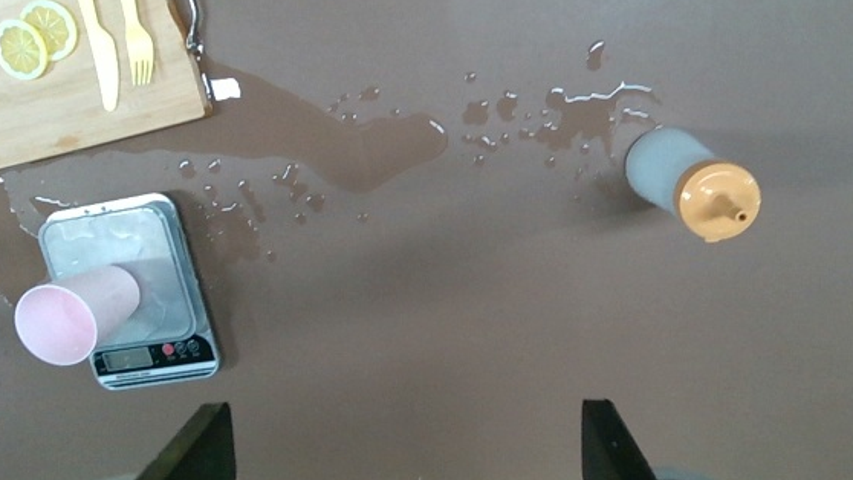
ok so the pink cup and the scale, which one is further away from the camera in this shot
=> The scale
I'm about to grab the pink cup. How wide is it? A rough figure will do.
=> 70 mm
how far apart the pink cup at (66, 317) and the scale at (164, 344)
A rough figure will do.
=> 125 mm
